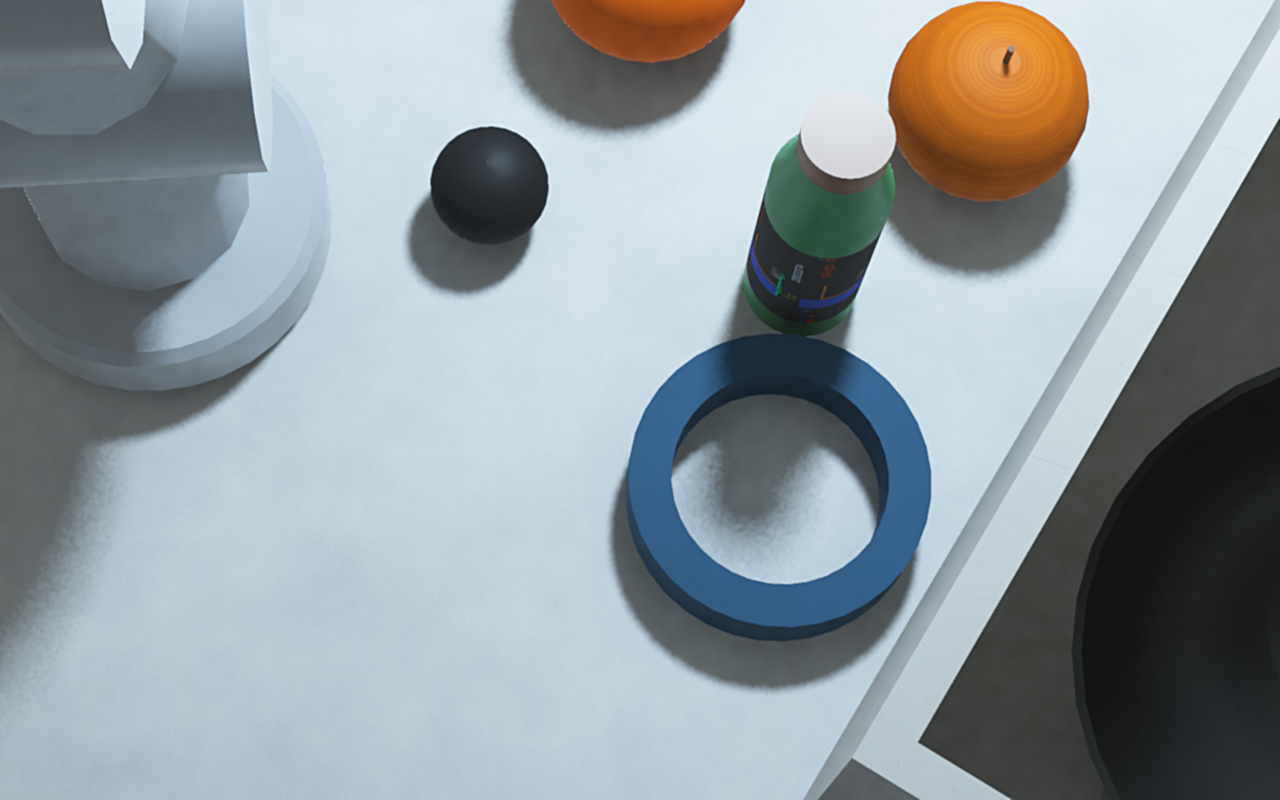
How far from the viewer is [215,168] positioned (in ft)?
2.383

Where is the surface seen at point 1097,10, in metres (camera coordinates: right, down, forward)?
(0.176, -0.149, 0.935)

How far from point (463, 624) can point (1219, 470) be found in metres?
0.266

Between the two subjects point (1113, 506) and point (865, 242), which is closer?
point (1113, 506)

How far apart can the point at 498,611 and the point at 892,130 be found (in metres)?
0.221

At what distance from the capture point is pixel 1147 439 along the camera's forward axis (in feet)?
2.887

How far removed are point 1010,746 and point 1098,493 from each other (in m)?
0.098

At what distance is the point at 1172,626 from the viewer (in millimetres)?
765

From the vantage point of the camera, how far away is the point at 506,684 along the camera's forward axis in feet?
2.769

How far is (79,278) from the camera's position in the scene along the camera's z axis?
33.23 inches

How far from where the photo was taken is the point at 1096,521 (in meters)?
0.870

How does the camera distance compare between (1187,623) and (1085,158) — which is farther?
(1085,158)

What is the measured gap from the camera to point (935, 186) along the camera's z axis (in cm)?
88.5

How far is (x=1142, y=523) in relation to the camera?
2.443 feet

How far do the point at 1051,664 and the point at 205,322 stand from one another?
1.042 feet

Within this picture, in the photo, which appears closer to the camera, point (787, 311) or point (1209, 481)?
point (1209, 481)

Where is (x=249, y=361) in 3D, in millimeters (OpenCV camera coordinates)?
(-139, -14, 869)
